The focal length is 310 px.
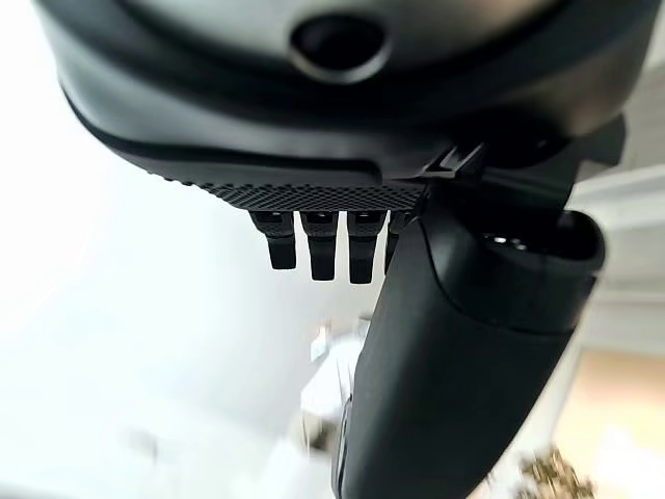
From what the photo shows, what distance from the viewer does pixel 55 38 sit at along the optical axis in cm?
4.4

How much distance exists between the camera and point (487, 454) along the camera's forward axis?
0.081 m

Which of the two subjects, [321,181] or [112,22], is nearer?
[112,22]

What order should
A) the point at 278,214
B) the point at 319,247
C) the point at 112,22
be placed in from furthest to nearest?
the point at 319,247
the point at 278,214
the point at 112,22

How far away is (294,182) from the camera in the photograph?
0.070 metres

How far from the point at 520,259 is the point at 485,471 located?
0.061 m

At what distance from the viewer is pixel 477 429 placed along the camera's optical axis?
0.079 metres

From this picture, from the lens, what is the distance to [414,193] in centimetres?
8.2

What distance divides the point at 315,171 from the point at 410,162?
1.9 centimetres

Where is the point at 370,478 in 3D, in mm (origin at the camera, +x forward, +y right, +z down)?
(94, 7, 65)

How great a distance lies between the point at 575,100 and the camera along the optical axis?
4.8cm

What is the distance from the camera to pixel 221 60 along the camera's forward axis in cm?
4.5

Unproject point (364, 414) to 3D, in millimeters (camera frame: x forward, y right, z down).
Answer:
(91, 5, 44)

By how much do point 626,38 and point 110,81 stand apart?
73 mm

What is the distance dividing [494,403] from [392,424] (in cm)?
2.6

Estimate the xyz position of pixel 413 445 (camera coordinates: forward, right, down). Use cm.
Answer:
(8.4, 1.8, 4.9)

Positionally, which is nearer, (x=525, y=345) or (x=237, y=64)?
(x=237, y=64)

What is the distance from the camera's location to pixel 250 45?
0.142ft

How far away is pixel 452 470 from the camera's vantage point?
86 mm

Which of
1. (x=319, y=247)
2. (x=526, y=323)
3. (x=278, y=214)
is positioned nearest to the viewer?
(x=526, y=323)

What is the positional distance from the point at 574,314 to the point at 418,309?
3.1 cm

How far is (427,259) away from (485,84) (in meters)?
0.034
